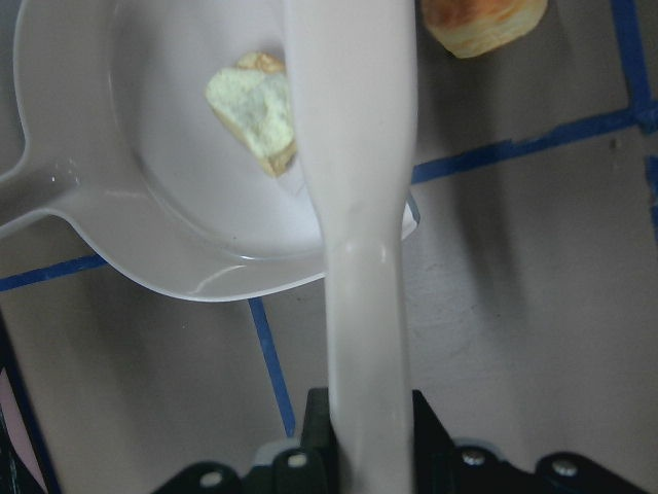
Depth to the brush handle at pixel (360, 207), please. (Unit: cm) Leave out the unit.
13.3
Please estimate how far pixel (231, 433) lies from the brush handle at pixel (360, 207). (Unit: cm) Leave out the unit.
27.4
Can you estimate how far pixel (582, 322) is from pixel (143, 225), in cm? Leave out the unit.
26.4
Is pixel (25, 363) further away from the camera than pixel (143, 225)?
Yep.
